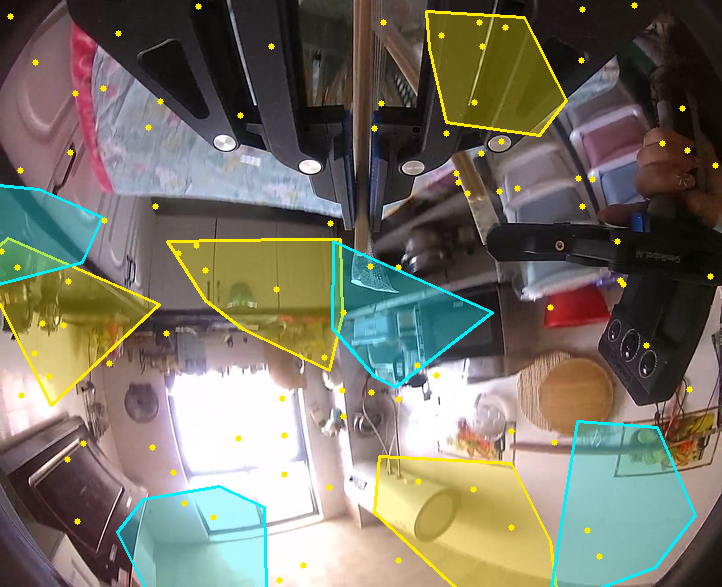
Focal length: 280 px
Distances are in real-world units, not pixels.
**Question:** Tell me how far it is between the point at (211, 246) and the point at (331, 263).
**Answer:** Roughly 83 cm.

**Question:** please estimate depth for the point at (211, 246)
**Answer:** Looks like 150 cm.

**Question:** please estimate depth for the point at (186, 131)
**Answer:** Looks like 35 cm.

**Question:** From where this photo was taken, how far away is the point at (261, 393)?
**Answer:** It's roughly 207 cm from the lens.

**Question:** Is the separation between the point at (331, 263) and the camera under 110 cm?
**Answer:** No.

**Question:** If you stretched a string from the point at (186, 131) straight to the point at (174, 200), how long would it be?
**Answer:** That's roughly 124 cm.

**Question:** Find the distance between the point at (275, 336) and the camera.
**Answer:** It's about 211 cm away.

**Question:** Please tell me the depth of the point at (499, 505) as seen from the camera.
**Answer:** 114 cm, roughly.

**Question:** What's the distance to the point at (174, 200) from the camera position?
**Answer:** Somewhere near 128 cm.

